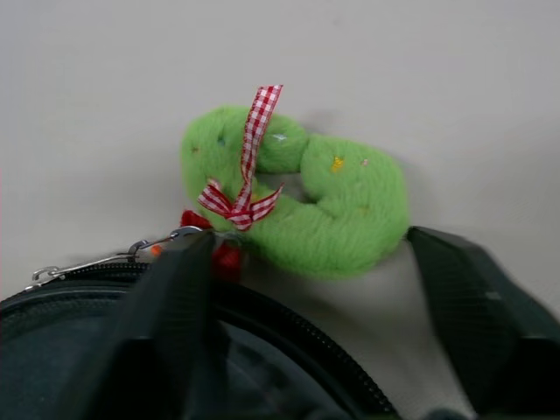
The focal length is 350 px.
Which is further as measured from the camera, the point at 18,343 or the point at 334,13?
the point at 334,13

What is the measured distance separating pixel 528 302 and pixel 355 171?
0.171ft

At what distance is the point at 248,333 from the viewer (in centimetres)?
9.0

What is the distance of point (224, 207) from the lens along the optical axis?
0.101 metres

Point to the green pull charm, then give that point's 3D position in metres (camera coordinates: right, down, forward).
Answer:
(298, 197), at (0.007, -0.004, 0.112)

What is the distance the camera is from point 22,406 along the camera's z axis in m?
0.103

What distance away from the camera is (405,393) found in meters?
0.092

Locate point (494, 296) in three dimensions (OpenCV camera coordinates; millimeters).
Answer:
(43, 17, 68)

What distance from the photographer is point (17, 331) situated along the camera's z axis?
0.358 feet

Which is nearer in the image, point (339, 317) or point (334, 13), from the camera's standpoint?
point (339, 317)

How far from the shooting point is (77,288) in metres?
0.106

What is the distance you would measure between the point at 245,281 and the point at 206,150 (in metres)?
0.042

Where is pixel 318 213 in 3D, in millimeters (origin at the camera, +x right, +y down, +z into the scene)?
(12, 1, 99)

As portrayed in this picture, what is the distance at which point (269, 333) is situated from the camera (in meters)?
0.090

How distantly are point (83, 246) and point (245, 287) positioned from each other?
0.071 metres

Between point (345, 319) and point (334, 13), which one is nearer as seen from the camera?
point (345, 319)

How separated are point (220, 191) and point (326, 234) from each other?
0.112ft

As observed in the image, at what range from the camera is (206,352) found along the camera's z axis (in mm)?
91
